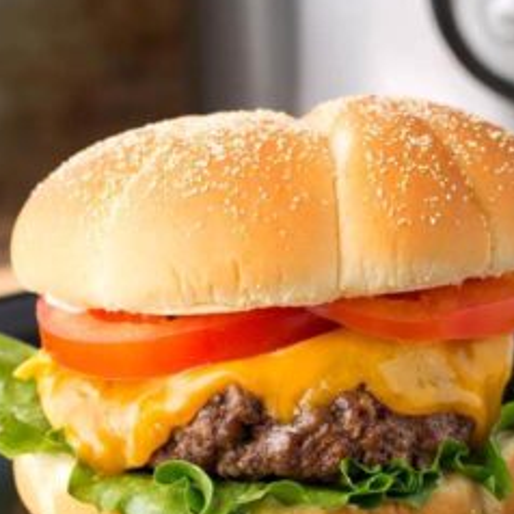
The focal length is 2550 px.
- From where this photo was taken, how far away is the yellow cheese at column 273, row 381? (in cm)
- 50.5cm
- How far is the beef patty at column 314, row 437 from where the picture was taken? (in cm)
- 50.4cm
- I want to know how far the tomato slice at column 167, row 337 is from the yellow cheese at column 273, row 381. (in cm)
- 2.3cm
